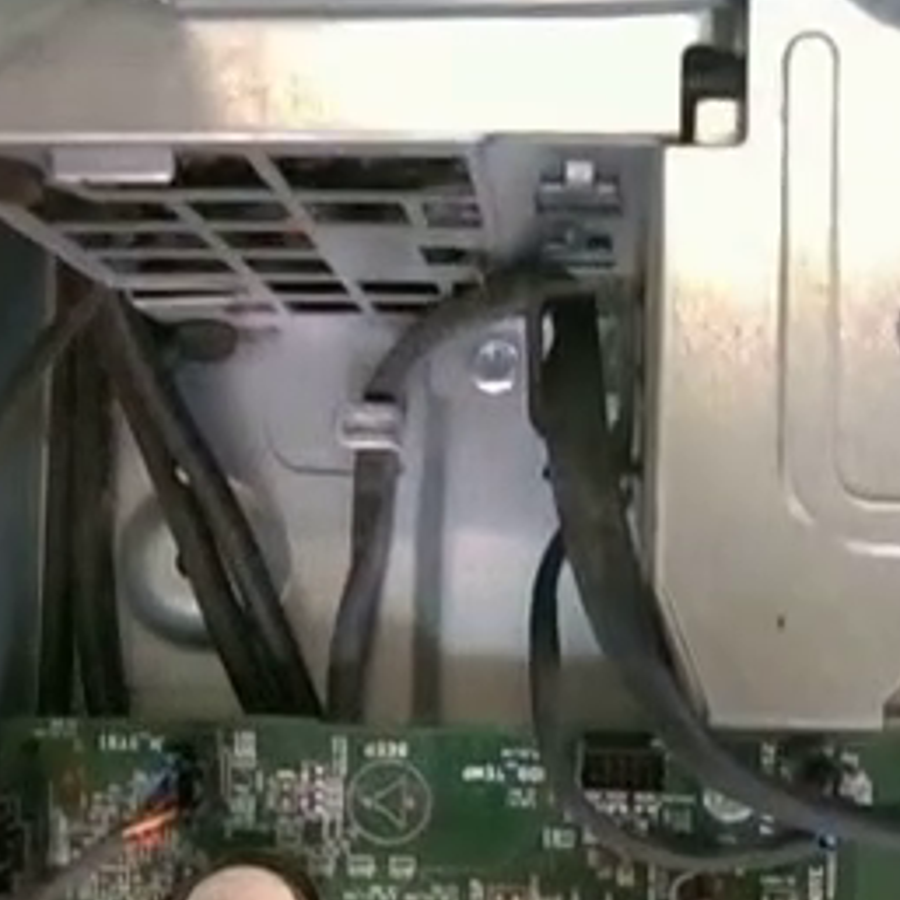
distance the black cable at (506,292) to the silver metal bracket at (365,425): 4.5 centimetres
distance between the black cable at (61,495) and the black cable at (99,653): 2.6 centimetres
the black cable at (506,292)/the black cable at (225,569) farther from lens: The black cable at (225,569)
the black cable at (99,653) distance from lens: 22.2 centimetres
